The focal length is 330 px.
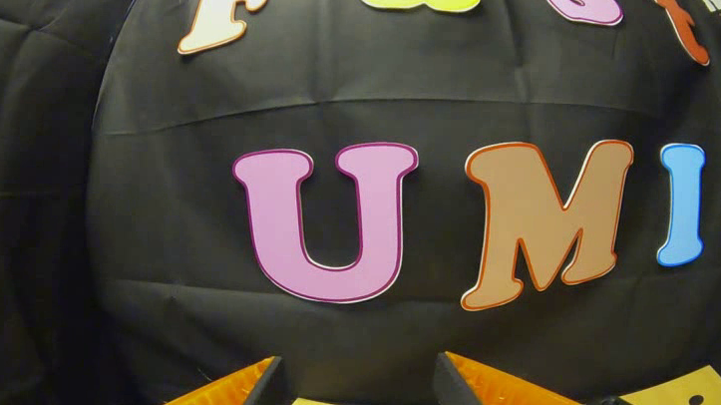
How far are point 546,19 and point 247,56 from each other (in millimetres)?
591

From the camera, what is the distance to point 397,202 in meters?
0.501

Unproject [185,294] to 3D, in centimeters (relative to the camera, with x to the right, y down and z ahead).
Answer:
(-37.3, 22.2, 57.5)

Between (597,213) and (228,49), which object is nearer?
(597,213)

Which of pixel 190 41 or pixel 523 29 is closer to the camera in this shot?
pixel 523 29

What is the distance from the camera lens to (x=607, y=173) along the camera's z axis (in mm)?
426

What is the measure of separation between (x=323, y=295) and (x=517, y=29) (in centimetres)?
67.1

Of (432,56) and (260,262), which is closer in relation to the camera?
(432,56)

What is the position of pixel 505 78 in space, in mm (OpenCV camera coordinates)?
(247, -242, 462)

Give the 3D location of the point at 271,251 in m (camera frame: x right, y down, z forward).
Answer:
(-0.162, 0.102, 0.554)

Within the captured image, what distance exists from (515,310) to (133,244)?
2.625ft

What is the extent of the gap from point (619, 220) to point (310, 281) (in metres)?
0.591

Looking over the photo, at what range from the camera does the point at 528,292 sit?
0.484 meters

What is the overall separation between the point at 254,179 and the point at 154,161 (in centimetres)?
25.7

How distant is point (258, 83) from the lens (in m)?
0.525

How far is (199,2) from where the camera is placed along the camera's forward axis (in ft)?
1.755

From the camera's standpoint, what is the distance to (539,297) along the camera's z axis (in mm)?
482

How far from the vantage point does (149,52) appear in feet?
1.820

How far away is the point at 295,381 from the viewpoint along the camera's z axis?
0.582 m

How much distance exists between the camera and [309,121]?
515 mm

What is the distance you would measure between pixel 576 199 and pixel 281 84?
1.845 feet
